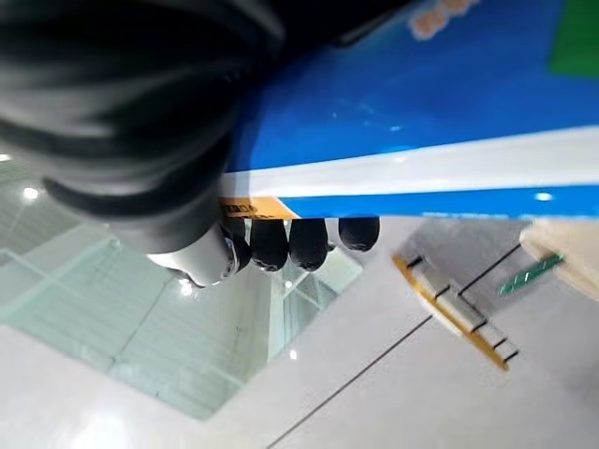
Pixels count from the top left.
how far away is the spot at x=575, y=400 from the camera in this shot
I'd estimate 79.5 cm.

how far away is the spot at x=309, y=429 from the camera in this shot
I'd estimate 88.9 cm.

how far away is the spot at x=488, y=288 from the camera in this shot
I'd estimate 65.6 cm.

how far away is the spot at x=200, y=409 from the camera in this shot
I'd estimate 85.0 cm.

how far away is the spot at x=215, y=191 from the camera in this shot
I'd estimate 8.9 cm.

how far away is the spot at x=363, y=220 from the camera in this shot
I'd estimate 12.4 cm.

